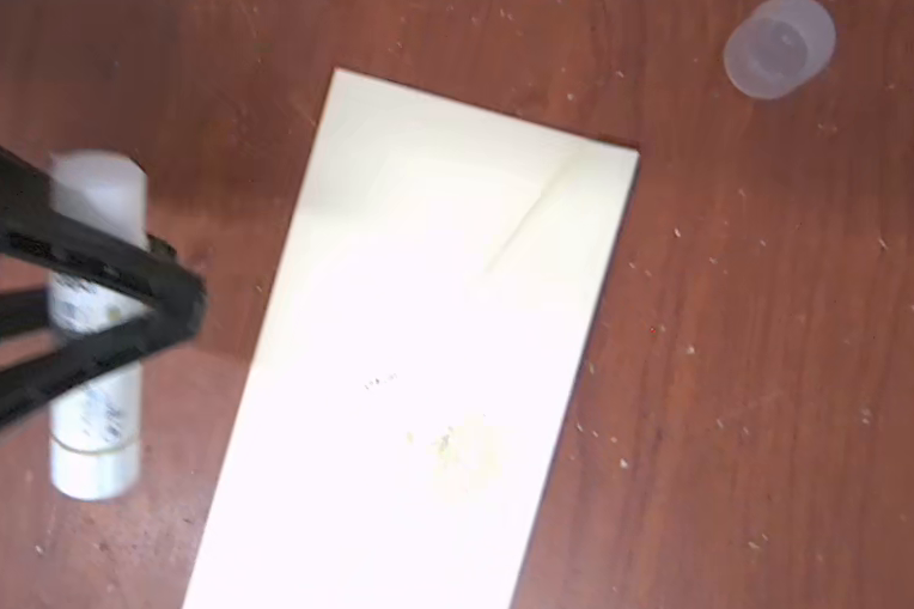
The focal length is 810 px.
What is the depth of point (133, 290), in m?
0.209
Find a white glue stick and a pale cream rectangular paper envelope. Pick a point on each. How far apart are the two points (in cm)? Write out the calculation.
White glue stick: at (96, 182), depth ≈ 21.0 cm
Pale cream rectangular paper envelope: at (455, 217), depth ≈ 28.5 cm
Gap in the image plane ≈ 10.4 cm
Depth gap = 28.5 - 21.0 = 7.5 cm
Distance = √(gap in the image plane² + depth gap²) = √(10.4² + 7.5²) = 12.8 cm
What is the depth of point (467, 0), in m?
0.290
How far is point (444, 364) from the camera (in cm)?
28.3
